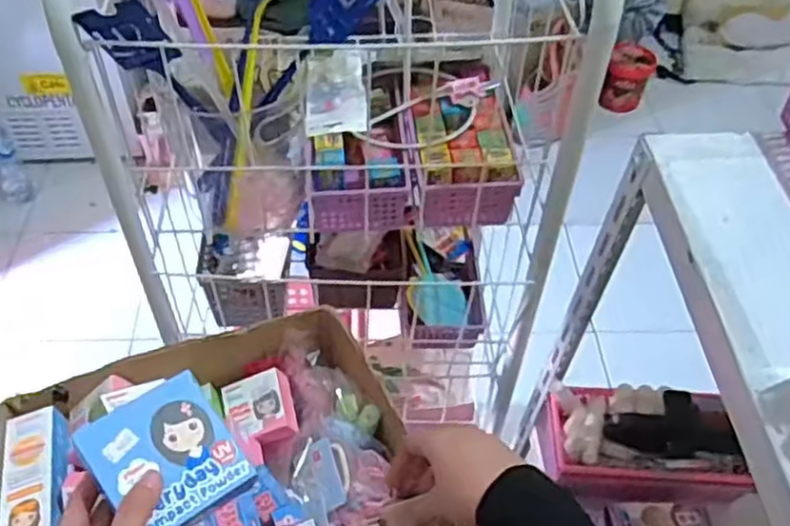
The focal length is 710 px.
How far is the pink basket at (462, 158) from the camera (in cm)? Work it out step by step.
Opposite edges: (441, 72), (462, 227)
True size ~ 18.9 cm
Apparent size = sqrt((462 - 441)**2 + (227 - 72)**2) = 156 px
Distance from the camera = focal length * true size / apparent size = 710 * 18.9 / 156 = 86.0 cm
